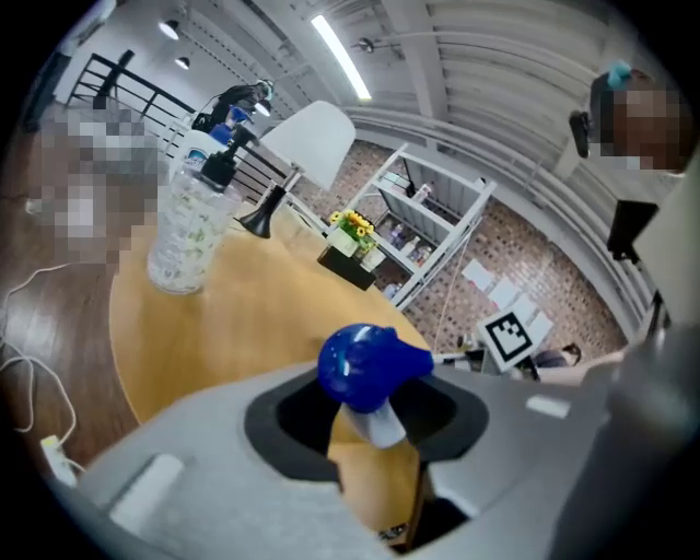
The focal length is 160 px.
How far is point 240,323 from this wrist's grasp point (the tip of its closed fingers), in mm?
153

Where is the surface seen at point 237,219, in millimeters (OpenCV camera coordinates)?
(-310, -150, 356)

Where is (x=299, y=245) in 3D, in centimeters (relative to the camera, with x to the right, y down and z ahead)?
(-17.6, -9.4, 46.8)

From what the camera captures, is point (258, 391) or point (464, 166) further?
point (464, 166)

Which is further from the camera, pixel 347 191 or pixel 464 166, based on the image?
pixel 347 191

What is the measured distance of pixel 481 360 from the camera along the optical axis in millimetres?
155

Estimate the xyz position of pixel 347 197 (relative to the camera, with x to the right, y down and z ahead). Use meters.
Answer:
(-0.167, -1.196, 2.317)

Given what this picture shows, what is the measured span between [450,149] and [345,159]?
5.551ft

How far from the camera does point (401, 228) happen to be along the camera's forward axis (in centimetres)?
135.4

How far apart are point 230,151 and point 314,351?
0.247 meters

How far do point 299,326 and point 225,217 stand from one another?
0.176 m

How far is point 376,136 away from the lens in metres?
2.320

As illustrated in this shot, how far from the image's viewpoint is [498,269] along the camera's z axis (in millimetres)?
1367

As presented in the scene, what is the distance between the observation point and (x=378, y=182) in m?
1.425

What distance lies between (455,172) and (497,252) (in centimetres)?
113.7

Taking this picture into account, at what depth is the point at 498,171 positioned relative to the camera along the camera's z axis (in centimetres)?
146.3

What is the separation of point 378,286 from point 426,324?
66.1 cm

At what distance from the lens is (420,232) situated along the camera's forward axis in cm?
174.1

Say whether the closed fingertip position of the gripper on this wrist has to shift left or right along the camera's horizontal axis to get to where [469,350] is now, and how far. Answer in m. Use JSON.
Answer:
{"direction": "right", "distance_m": 0.125}

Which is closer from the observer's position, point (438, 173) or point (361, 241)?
point (361, 241)

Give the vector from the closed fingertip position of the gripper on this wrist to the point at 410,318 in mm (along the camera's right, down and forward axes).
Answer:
(542, 385, 1554)

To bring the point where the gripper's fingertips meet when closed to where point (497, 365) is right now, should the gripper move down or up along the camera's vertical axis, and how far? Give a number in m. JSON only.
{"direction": "down", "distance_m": 0.045}

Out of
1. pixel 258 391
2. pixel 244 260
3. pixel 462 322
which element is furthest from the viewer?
pixel 462 322

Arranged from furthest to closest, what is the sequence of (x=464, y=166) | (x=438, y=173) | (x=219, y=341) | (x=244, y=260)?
(x=464, y=166) > (x=438, y=173) > (x=244, y=260) > (x=219, y=341)

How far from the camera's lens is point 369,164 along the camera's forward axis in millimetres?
2275

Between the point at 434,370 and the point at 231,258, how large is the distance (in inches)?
12.16

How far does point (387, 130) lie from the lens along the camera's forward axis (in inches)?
88.41
